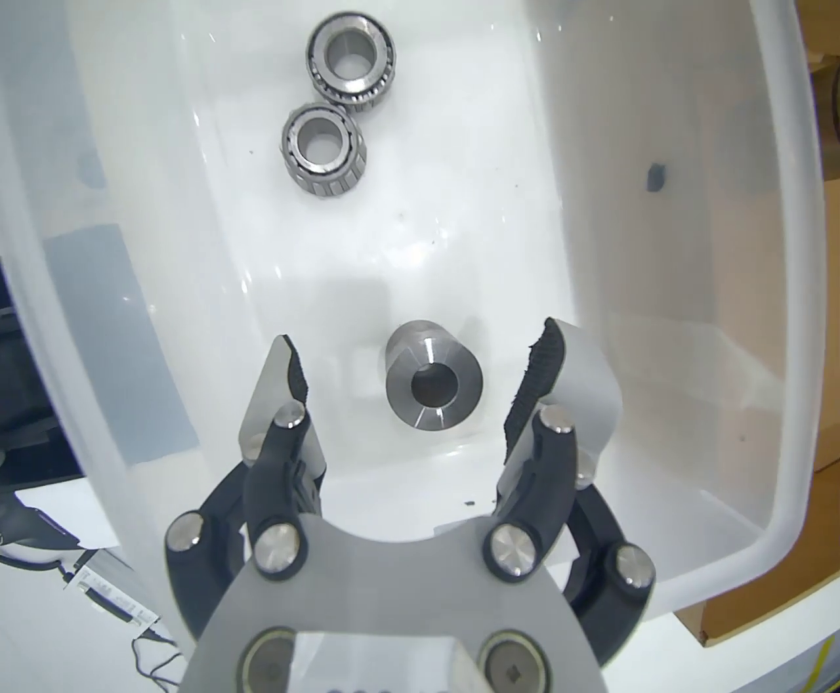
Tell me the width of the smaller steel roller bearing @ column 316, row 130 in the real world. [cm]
Around 3.5 cm across.

